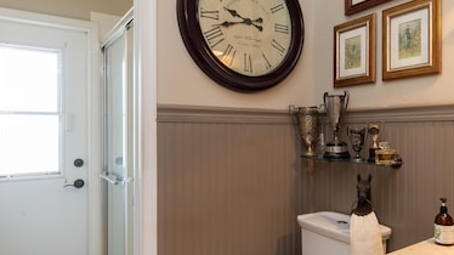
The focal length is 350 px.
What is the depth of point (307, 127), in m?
2.018
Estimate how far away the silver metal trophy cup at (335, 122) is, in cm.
189.6
